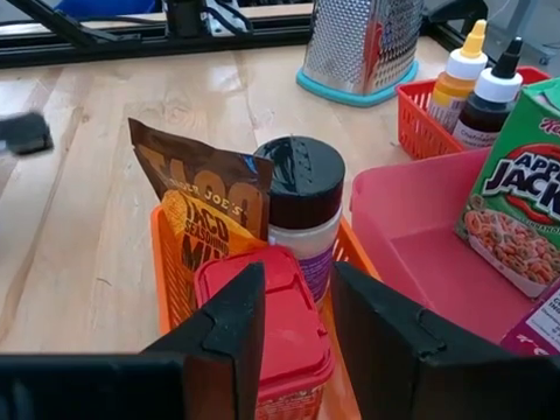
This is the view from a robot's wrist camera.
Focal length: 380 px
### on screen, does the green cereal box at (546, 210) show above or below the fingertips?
The green cereal box at (546, 210) appears above the fingertips in the picture.

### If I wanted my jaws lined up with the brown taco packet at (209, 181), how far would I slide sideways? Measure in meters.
Looks like 0.034 meters left.

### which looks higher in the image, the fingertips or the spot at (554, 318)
The fingertips are higher in the image.

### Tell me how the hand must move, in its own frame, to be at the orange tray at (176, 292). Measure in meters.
In the end effector's own frame, reaching the orange tray at (176, 292) takes a move of 0.058 meters left, 0.062 meters down and 0.088 meters forward.

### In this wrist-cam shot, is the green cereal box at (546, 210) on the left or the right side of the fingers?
Should be right.

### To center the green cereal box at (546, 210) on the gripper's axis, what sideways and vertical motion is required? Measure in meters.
The gripper should go 0.156 meters right and 0.020 meters down.

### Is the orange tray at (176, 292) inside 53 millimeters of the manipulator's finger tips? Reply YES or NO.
NO

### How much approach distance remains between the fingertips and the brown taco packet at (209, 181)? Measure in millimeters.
Roughly 70 millimeters ahead of the tips.

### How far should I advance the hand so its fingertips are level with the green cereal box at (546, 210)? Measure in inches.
Roughly 4.3 inches ahead of the tips.

